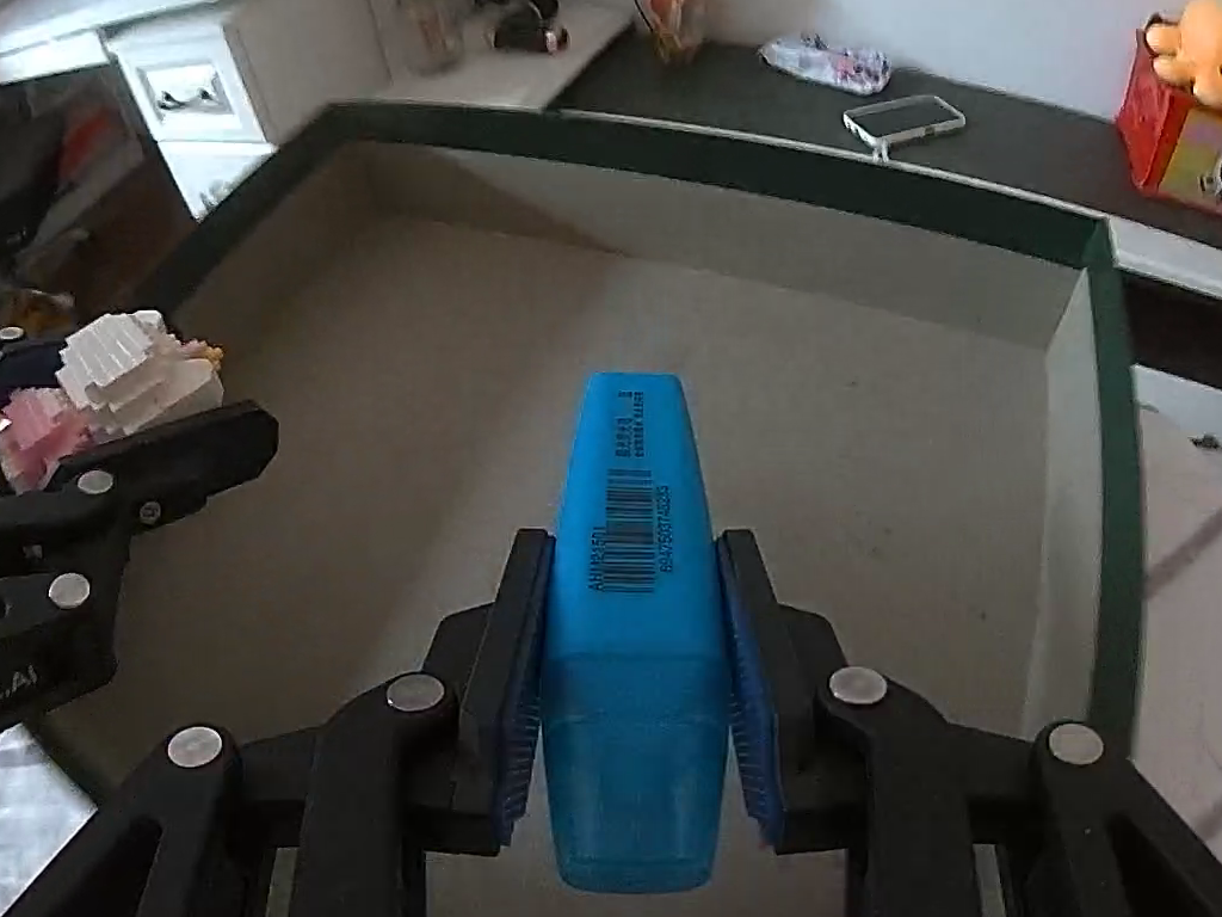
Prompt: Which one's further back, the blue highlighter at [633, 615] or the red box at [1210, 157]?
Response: The red box

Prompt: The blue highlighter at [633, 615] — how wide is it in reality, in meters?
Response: 0.025 m

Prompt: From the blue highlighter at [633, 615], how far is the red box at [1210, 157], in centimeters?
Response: 100.4 cm

